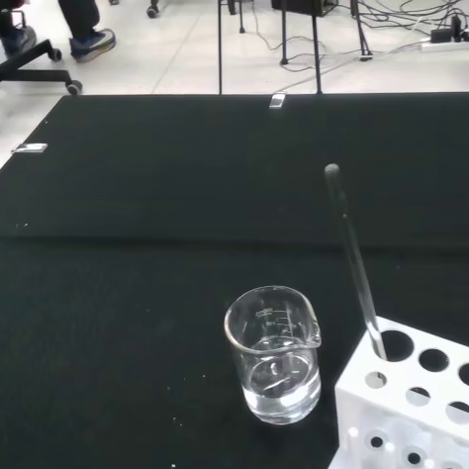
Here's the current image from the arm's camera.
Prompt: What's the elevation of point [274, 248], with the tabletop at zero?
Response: Its height is 0 millimetres.

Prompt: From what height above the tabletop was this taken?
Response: It's 441 millimetres up.

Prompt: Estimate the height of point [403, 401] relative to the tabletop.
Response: Its height is 88 millimetres.

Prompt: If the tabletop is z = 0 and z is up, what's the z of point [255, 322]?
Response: Its height is 67 millimetres.

